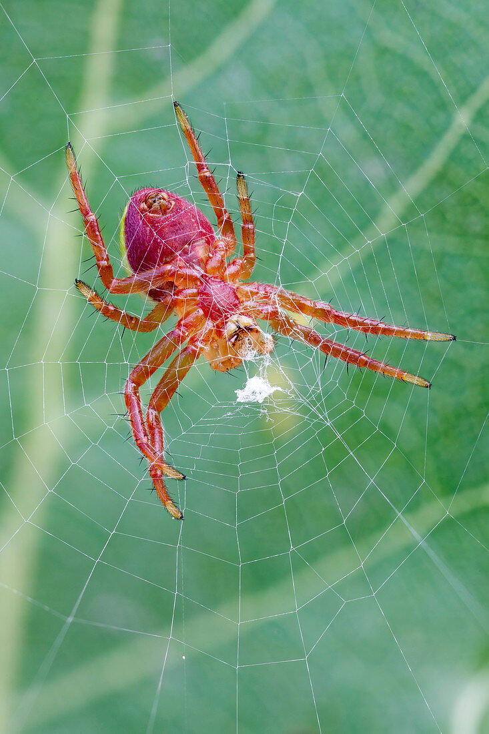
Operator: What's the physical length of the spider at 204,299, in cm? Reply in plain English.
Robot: Judging from the image, the spider at 204,299 is about 1.6 cm long.
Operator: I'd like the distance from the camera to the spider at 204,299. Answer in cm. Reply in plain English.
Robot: In camera coordinates, the spider at 204,299 has a depth of 3.1 cm.
